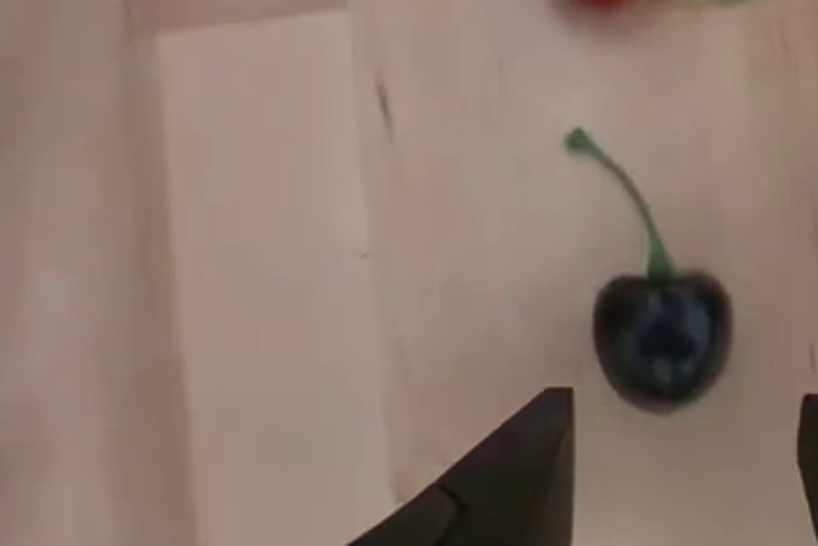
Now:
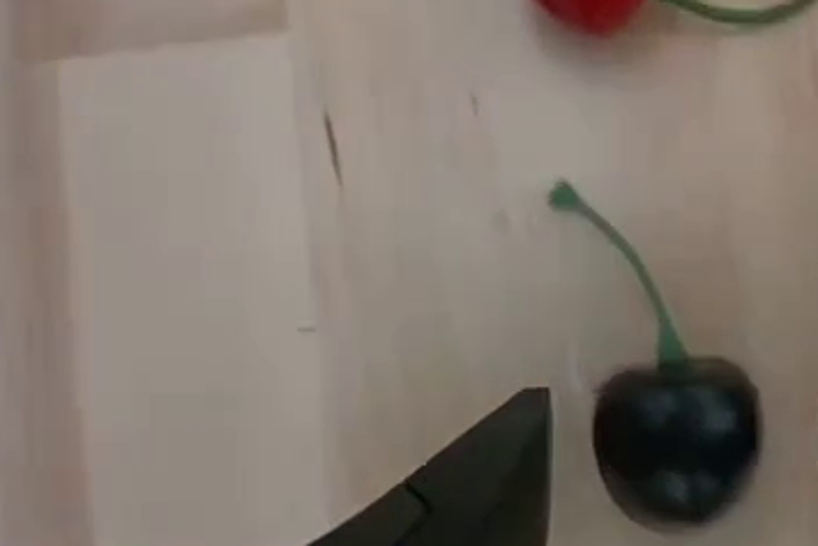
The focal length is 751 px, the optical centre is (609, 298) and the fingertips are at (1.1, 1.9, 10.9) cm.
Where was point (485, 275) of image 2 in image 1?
[511, 209]
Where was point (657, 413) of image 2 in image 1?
[646, 312]
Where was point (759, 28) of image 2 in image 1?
[737, 1]
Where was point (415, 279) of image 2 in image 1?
[454, 215]
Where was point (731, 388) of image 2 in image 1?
[707, 288]
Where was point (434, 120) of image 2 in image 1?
[469, 81]
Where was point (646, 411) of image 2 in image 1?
[637, 310]
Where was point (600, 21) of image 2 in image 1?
out of view
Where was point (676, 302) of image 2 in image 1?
[667, 225]
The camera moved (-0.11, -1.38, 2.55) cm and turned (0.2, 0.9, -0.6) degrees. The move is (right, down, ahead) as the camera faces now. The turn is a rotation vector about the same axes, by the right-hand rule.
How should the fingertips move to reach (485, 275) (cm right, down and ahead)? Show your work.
Same point in image 1: (511, 209)
Lens distortion: small
With the camera's turn undone = (511, 209) rotated by (-0.2, -0.9, 0.6) degrees = (500, 210)
Parallax in y = 210 − 275 = -65 px
Pixels from centre = 210 − 298 = -88 px
Depth = (focal length × move down − pixels from centre × move ahead) ÷ parallax = (751 × (-1.38) − (-88) × 2.55) ÷ (-65) = (-1036.38 − (-224.4)) ÷ (-65) = -811.98 ÷ (-65) = 12.5 cm
Right of the camera = (x − centre x) × depth ÷ focal length = (485 − 609) × 12.5 ÷ 751 = -2.1 cm
Down from the camera = (y − centre y) × depth ÷ focal length = (275 − 298) × 12.5 ÷ 751 = -0.4 cm
From the fingertips = (right, down, depth) − fingertips = (-2.1, -0.4, 12.5) − (1.1, 1.9, 10.9) = (-3.2, -2.3, 1.6) cm
Between the fingers? no
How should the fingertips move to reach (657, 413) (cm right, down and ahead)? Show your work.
Same point in image 1: (646, 312)
Lens distortion: small
With the camera's turn undone = (646, 312) rotated by (-0.2, -0.9, 0.6) degrees = (634, 315)
Parallax in y = 315 − 413 = -98 px
Pixels from centre = 315 − 298 = 17 px
Depth = (focal length × move down − pixels from centre × move ahead) ÷ parallax = (751 × (-1.38) − 17 × 2.55) ÷ (-98) = (-1036.38 − 43.35) ÷ (-98) = -1079.73 ÷ (-98) = 11.0 cm
Right of the camera = (x − centre x) × depth ÷ focal length = (657 − 609) × 11.0 ÷ 751 = 0.7 cm
Down from the camera = (y − centre y) × depth ÷ focal length = (413 − 298) × 11.0 ÷ 751 = 1.7 cm
From the fingertips = (right, down, depth) − fingertips = (0.7, 1.7, 11.0) − (1.1, 1.9, 10.9) = (-0.4, -0.2, 0.1) cm
Between the fingers? yes
